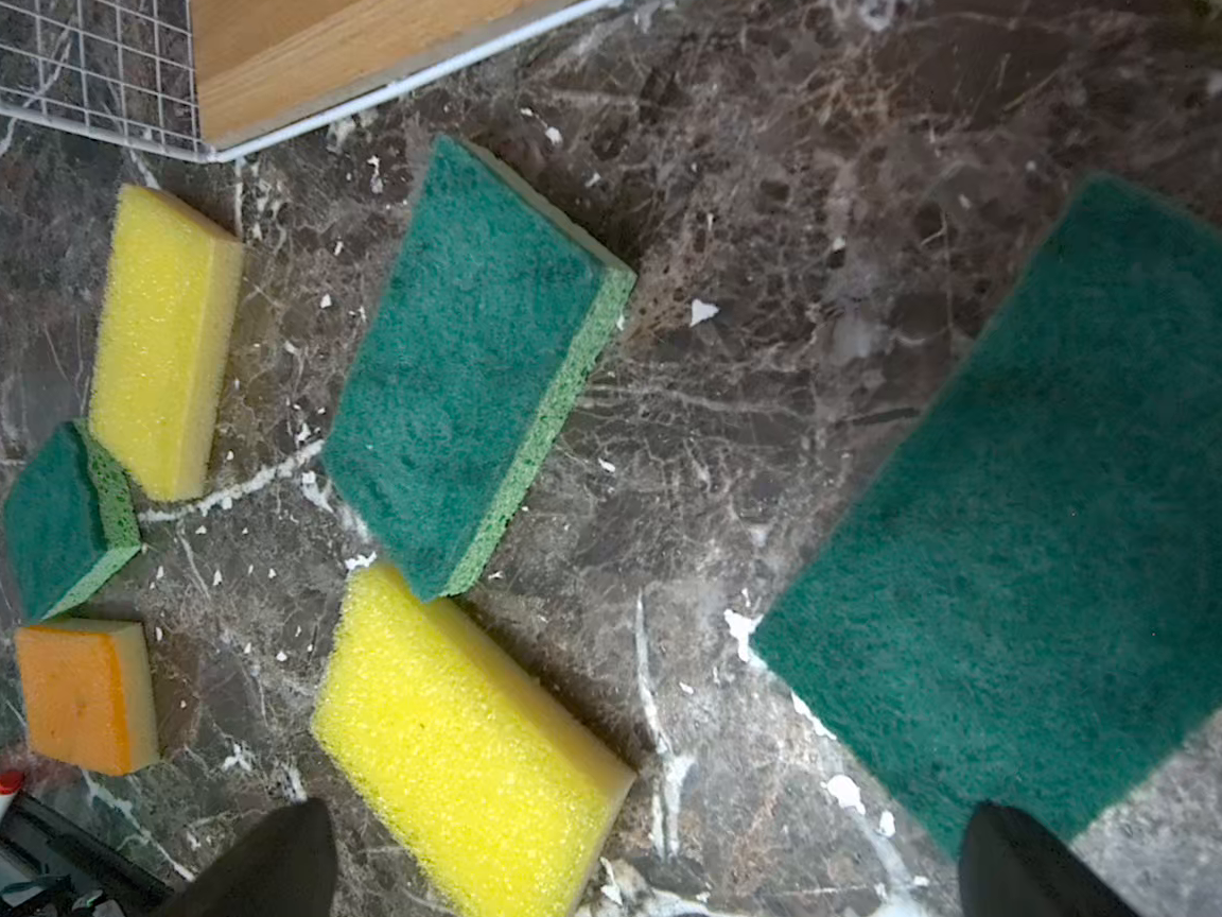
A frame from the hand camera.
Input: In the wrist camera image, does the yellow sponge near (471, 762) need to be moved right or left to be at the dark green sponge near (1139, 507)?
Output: right
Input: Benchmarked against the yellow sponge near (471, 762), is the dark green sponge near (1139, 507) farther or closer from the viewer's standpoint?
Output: closer
